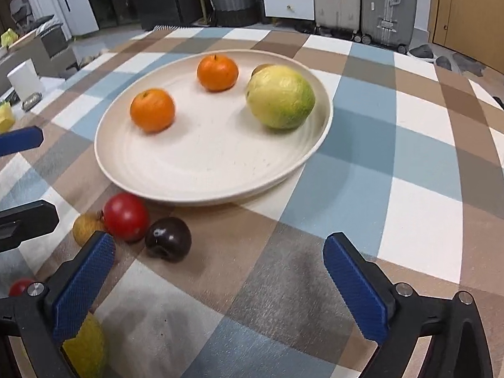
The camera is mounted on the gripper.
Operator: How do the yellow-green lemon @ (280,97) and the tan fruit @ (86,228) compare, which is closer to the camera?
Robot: The tan fruit.
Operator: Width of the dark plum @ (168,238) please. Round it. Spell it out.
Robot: Three centimetres.
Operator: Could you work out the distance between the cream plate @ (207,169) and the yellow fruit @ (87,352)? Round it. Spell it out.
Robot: Sixteen centimetres.
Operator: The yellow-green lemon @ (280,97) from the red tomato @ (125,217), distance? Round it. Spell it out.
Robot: Fourteen centimetres.
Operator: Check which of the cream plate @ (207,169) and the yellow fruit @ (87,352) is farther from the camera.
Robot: The cream plate.
